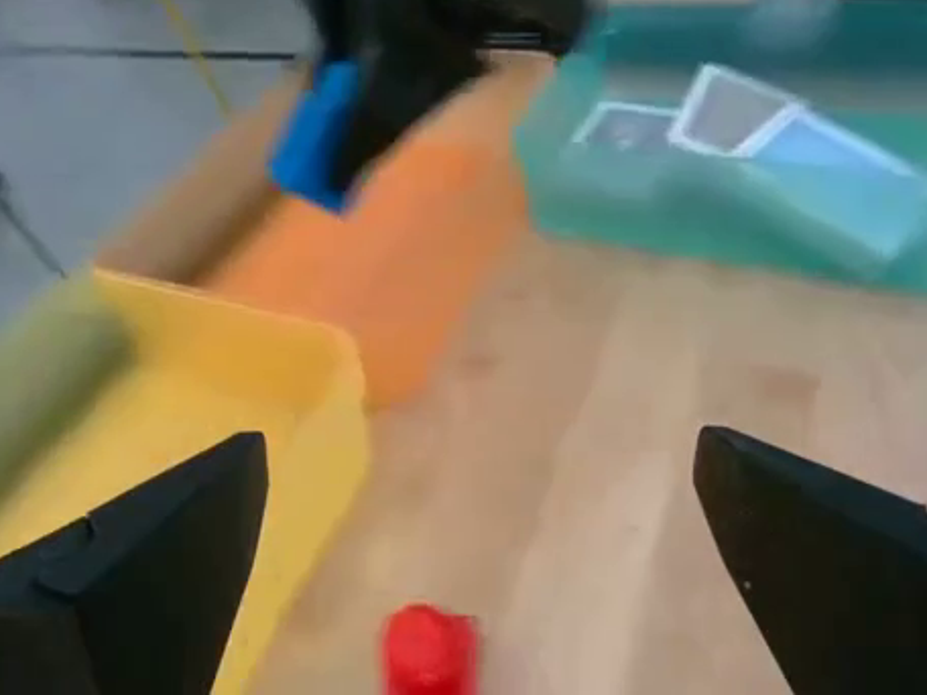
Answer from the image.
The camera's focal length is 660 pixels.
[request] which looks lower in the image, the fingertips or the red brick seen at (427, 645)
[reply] The red brick seen at (427, 645).
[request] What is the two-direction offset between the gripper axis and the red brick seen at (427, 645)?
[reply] Left by 0.3 inches; down by 3.8 inches.
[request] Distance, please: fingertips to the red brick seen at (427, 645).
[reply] 4.4 inches.
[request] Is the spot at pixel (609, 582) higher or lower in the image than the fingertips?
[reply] Lower.
